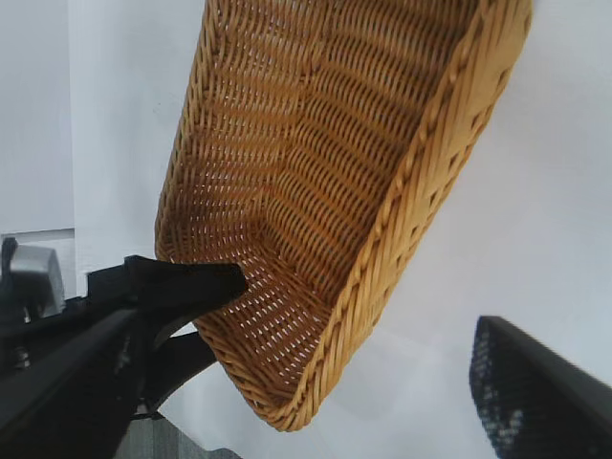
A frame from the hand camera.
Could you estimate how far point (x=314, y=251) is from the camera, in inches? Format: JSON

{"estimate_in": 13.8}

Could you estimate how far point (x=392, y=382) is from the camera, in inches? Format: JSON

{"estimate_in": 12.3}

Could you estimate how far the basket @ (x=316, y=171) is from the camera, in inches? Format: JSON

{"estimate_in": 13.7}

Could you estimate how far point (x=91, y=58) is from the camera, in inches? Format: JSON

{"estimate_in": 24.1}

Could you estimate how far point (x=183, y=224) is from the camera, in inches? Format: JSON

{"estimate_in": 14.0}

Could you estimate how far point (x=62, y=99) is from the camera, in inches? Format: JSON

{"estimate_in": 27.6}

